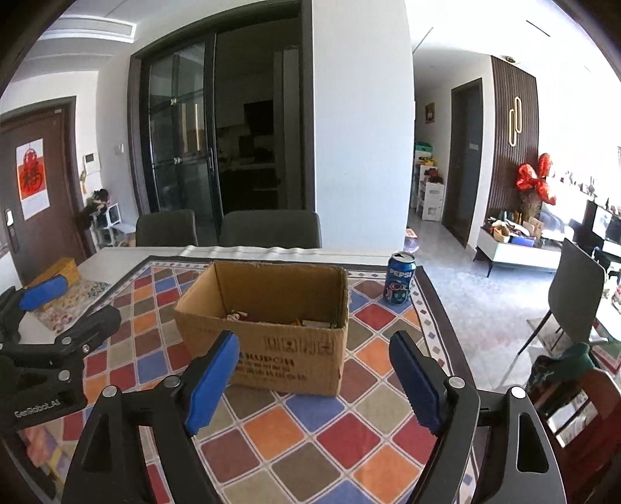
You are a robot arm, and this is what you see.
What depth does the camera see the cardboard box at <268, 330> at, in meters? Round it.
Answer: Roughly 0.26 meters
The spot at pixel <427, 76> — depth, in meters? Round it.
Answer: Roughly 2.51 meters
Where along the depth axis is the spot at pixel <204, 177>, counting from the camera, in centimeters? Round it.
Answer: Roughly 159 centimeters
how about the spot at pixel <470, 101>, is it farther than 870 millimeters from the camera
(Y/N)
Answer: Y
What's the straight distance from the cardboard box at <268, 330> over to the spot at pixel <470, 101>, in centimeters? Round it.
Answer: Roughly 340 centimeters
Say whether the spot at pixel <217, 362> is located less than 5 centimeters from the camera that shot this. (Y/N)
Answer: N
